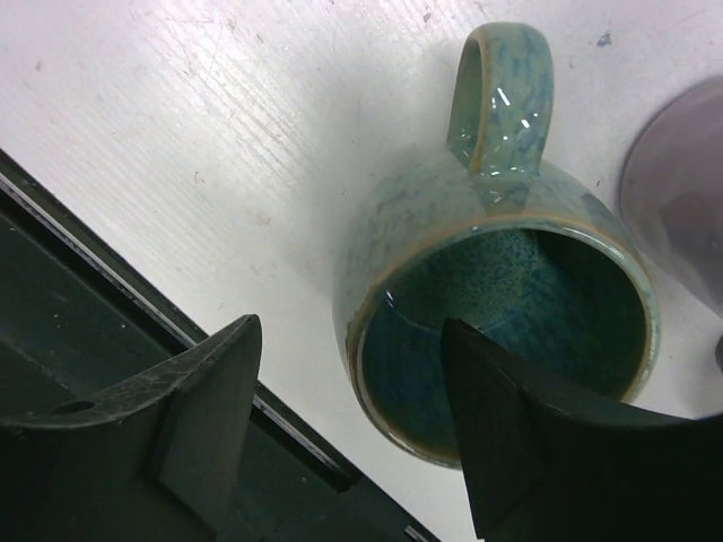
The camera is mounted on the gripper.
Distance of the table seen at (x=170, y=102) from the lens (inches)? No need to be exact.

7 inches

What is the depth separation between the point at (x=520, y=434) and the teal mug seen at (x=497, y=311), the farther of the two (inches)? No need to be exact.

5 inches

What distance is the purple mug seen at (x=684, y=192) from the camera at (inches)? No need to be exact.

6 inches

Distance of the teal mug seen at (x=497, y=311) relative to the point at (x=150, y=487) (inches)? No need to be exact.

7 inches

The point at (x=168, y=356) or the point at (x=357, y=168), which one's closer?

The point at (x=357, y=168)

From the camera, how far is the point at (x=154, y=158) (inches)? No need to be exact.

8 inches

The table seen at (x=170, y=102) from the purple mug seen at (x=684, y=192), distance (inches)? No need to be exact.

8 inches

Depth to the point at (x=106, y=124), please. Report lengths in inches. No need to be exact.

7 inches

